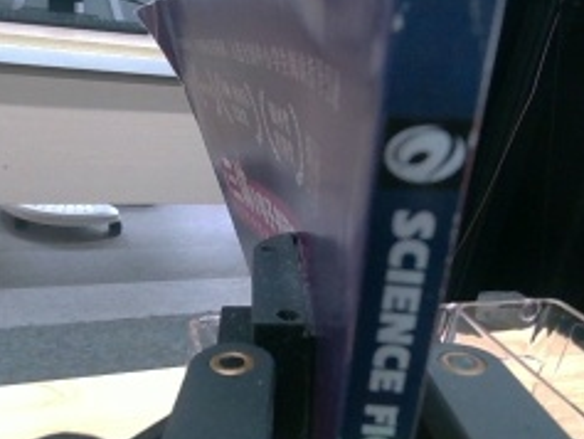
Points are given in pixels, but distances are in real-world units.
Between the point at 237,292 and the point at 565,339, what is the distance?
57.93 inches

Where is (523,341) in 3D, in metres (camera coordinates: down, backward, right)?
(0.078, -0.342, 0.146)

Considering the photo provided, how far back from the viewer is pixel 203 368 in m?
0.071

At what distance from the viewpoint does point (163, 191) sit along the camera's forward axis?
1482mm

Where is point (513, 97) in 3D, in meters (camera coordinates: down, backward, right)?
(-0.300, -1.371, 0.546)

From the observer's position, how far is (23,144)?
1296 mm

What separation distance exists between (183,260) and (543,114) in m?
1.202

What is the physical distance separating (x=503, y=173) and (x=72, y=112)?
1.112 meters

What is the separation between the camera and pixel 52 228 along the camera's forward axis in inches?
76.54

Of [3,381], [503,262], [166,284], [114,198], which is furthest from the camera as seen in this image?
[166,284]

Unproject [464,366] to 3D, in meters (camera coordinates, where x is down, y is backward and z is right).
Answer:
(0.020, -0.074, 0.024)

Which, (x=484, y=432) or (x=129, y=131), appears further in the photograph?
(x=129, y=131)

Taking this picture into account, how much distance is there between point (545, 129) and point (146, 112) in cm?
103.1

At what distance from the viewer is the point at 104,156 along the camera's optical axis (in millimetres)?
1383

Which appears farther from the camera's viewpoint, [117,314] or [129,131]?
[117,314]

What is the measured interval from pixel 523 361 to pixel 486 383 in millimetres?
301

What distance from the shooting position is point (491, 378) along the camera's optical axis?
2.83 inches

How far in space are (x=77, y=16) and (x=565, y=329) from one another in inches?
63.99

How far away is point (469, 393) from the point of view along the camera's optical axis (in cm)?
6.8

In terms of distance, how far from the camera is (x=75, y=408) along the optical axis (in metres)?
0.379

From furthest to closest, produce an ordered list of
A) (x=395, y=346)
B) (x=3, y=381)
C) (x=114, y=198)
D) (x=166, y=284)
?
(x=166, y=284)
(x=114, y=198)
(x=3, y=381)
(x=395, y=346)

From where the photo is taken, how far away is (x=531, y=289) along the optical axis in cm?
166.7

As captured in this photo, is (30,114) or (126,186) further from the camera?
(126,186)
